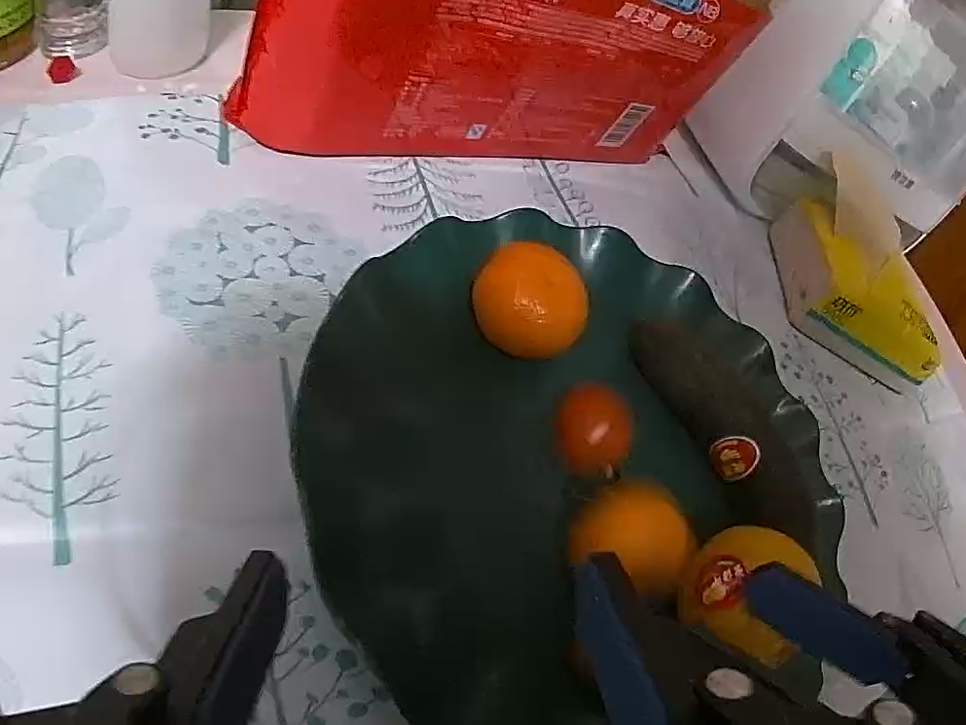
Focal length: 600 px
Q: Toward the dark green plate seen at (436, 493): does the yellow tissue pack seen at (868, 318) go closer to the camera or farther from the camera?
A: closer
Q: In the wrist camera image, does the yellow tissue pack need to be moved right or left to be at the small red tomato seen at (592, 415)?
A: left
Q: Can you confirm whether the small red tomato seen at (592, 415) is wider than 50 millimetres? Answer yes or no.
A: No.
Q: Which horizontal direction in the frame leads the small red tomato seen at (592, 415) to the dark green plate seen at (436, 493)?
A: left
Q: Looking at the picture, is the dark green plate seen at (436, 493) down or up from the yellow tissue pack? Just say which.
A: down
